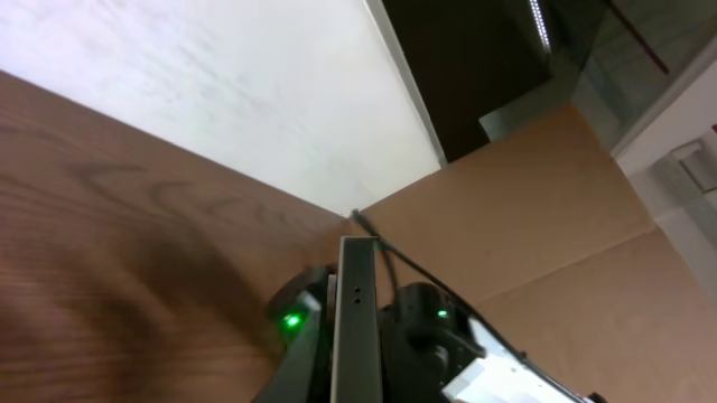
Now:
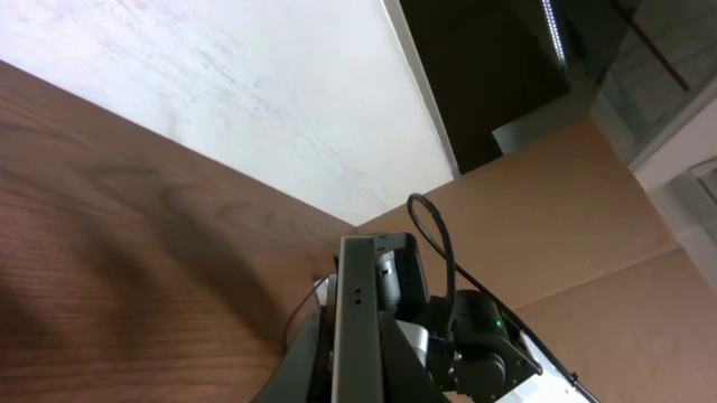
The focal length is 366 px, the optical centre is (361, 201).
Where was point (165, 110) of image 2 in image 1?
[150, 107]
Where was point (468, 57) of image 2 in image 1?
[450, 47]
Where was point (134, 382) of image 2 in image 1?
[131, 373]
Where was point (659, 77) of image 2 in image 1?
[641, 62]
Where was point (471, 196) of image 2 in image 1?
[457, 184]
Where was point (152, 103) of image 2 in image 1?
[137, 101]
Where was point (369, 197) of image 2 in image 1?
[357, 188]
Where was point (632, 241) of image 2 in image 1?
[613, 223]
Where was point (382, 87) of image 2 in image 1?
[366, 80]
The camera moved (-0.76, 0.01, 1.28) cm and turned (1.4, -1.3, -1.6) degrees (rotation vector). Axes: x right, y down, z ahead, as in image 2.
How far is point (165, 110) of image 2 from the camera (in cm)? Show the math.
In image 1: (150, 107)
Lens distortion: small
Without the rotation = (150, 107) rotated by (-1.4, 1.3, 1.6) degrees = (165, 112)
Disparity in y = 112 − 110 = 2 px, too small to triangulate
Estimated depth ≈ 49.2 cm
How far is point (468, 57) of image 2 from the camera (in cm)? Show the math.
In image 1: (450, 47)
Lens distortion: small
Without the rotation = (450, 47) rotated by (-1.4, 1.3, 1.6) degrees = (462, 59)
Disparity in x = 462 − 468 = -6 px, too small to triangulate
Estimated depth ≈ 71.7 cm
